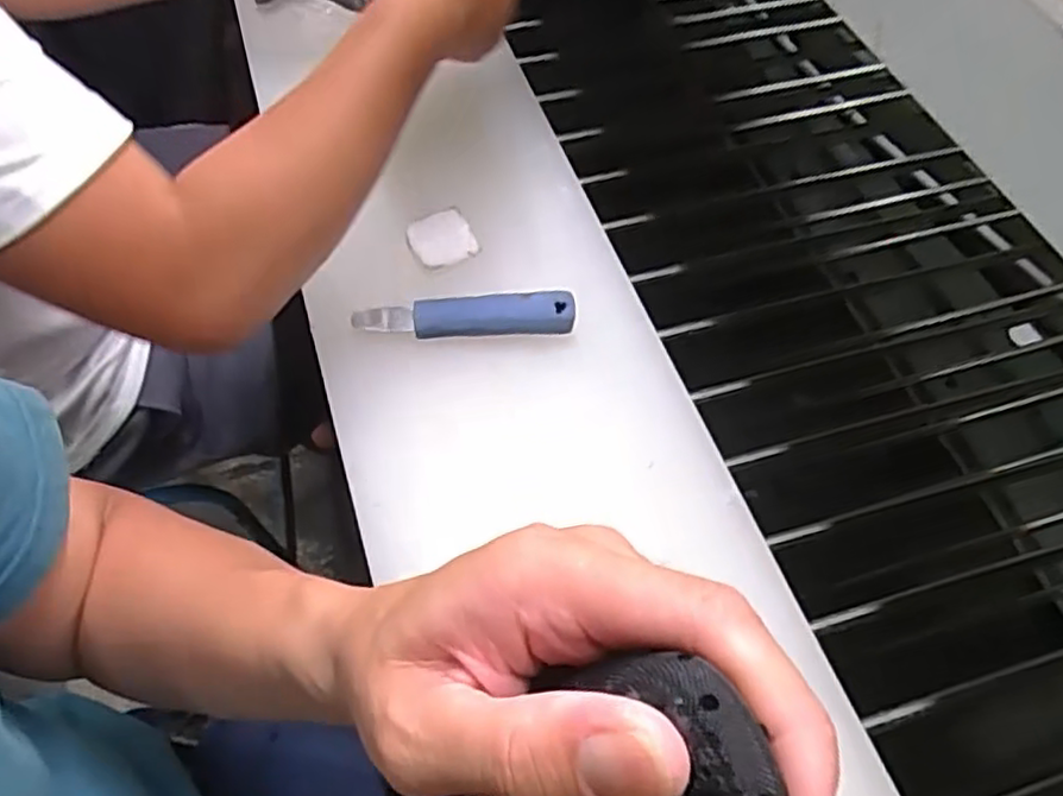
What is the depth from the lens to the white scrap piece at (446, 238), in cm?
61.4
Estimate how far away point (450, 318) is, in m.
0.551
